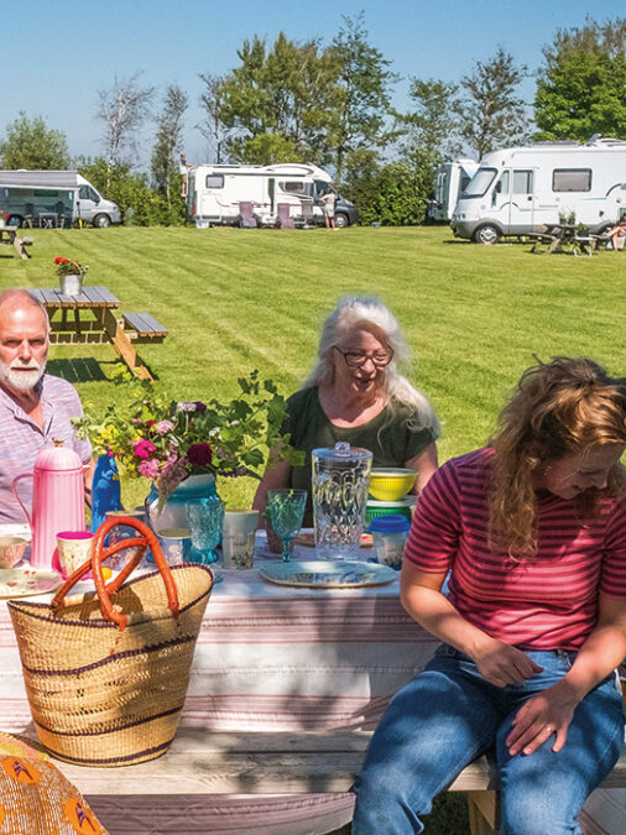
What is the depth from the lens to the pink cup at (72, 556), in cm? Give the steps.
Opposite edges: (69, 530), (69, 575)
Physical size across the view: about 9.8 cm
Apparent size = 575 - 530 = 45 px
Focal length: about 1250 px
Distance = focal length * physical size / apparent size = 1250 * 9.8 / 45 = 272.2 cm
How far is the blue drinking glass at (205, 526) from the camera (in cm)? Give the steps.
Opposite edges: (206, 497), (206, 565)
Physical size across the view: about 15.6 cm
Apparent size = 565 - 497 = 68 px
Distance = focal length * physical size / apparent size = 1250 * 15.6 / 68 = 286.8 cm
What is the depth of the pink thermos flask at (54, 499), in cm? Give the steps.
Opposite edges: (51, 446), (52, 567)
Physical size across the view: about 27.6 cm
Apparent size = sqrt((52 - 51)^2 + (567 - 446)^2) = 121 px
Distance = focal length * physical size / apparent size = 1250 * 27.6 / 121 = 285.1 cm
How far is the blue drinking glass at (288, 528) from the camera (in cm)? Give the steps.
Opposite edges: (288, 488), (288, 561)
Physical size across the view: about 17.1 cm
Apparent size = 561 - 488 = 73 px
Distance = focal length * physical size / apparent size = 1250 * 17.1 / 73 = 292.8 cm
